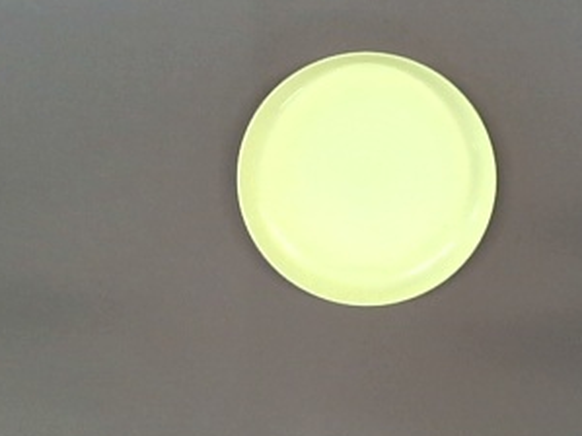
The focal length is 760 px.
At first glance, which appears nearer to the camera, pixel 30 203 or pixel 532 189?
pixel 532 189

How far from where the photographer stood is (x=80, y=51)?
1.825ft

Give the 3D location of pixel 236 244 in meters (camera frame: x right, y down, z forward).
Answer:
(-0.040, 0.020, 0.581)

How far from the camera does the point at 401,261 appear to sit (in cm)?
56.4

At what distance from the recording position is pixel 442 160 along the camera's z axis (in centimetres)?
54.2

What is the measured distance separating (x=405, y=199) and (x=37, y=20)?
292 mm

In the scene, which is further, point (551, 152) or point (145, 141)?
point (145, 141)

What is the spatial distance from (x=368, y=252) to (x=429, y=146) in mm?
91

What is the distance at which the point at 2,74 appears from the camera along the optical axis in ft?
1.862

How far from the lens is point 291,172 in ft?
1.829

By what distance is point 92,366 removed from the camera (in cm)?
62.3

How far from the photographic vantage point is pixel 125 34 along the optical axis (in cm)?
54.9

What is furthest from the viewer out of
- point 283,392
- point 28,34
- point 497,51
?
point 283,392

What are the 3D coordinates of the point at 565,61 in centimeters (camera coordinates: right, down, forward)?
(19.2, -11.0, 51.6)

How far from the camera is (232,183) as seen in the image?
56.9cm

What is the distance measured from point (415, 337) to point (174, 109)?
0.825 ft

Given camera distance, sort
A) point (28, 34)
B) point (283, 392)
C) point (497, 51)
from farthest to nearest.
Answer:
point (283, 392) > point (28, 34) > point (497, 51)

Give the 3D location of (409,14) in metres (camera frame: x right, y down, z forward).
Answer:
(0.083, -0.141, 0.522)

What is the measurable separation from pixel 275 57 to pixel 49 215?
212 millimetres

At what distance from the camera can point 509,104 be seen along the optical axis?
0.529m

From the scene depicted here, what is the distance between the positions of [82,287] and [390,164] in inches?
10.22

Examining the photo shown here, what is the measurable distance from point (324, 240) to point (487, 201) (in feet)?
0.408

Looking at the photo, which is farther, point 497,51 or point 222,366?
point 222,366
